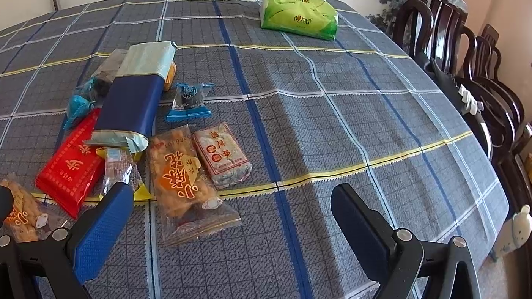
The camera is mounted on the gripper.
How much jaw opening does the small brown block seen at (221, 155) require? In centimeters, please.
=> ~3.3 cm.
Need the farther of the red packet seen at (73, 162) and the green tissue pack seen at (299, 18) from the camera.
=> The green tissue pack.
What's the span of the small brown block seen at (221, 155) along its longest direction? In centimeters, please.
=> ~5.1 cm.
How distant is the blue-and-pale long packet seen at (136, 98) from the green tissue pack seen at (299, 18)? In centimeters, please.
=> ~29.7 cm.
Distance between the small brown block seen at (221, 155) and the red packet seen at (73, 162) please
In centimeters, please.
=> ~13.1 cm.
